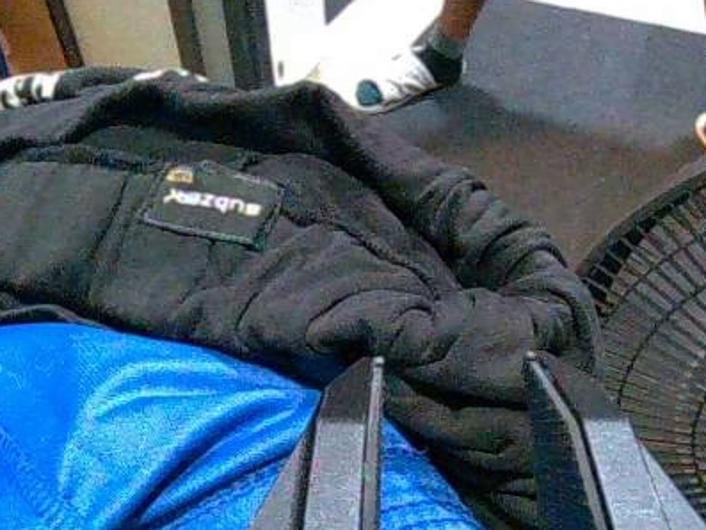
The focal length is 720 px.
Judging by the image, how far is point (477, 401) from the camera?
0.551 feet

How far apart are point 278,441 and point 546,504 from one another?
0.259 ft

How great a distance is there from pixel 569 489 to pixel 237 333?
0.12m

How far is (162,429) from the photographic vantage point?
6.11 inches

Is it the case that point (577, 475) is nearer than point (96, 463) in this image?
Yes

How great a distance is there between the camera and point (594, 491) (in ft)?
0.25

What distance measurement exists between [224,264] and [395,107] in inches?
41.77

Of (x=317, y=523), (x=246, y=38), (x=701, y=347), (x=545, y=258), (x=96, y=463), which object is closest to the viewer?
(x=317, y=523)

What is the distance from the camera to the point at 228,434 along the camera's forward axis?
159mm

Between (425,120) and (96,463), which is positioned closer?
(96,463)

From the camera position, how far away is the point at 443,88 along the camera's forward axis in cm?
127.0

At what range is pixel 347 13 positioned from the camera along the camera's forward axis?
145.3 centimetres

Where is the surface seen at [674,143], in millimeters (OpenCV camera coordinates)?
(525, -198, 1151)

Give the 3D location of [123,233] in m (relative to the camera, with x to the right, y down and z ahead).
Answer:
(-0.070, -0.009, 0.222)

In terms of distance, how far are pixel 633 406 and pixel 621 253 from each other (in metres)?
0.09

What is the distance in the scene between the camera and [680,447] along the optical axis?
0.37 metres

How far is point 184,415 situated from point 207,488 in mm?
17

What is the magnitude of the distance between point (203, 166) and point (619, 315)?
0.24 m

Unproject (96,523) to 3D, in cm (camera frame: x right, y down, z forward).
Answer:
(-5.2, 5.3, 14.7)

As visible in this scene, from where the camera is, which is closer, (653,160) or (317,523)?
(317,523)

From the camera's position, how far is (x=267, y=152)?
0.23m

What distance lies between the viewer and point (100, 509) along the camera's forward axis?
147 millimetres

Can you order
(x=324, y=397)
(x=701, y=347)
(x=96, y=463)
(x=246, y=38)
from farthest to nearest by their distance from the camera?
(x=246, y=38)
(x=701, y=347)
(x=96, y=463)
(x=324, y=397)
